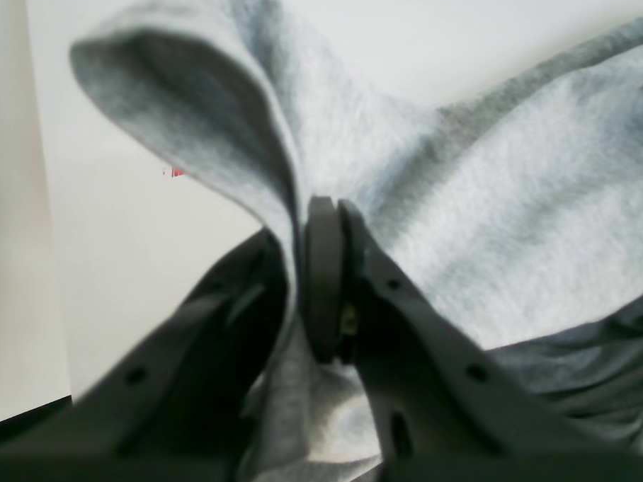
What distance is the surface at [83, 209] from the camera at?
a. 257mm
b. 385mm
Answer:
b
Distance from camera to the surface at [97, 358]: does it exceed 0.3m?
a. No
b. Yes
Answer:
b
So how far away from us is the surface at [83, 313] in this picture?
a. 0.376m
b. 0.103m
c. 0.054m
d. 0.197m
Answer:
a
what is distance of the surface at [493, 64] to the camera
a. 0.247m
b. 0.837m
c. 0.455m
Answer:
a
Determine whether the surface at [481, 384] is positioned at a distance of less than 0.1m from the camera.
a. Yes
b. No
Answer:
a
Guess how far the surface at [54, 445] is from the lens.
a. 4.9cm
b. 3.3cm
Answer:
a
